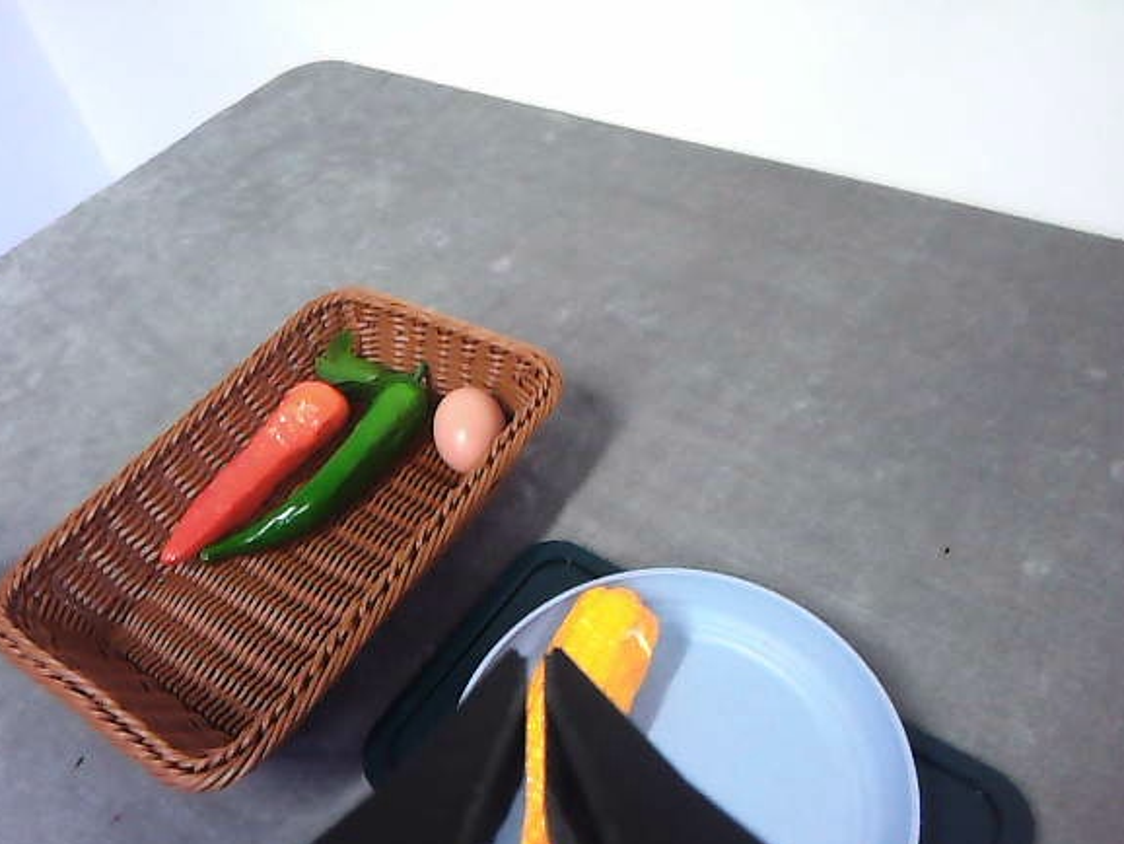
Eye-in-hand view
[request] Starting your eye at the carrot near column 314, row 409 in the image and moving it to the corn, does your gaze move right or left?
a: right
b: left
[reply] a
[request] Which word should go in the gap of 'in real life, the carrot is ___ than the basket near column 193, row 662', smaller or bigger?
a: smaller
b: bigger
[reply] a
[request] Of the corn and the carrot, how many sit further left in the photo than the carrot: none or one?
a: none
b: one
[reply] a
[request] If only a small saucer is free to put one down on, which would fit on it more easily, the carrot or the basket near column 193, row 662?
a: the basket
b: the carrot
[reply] b
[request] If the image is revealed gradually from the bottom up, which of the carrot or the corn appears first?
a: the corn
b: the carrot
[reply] a
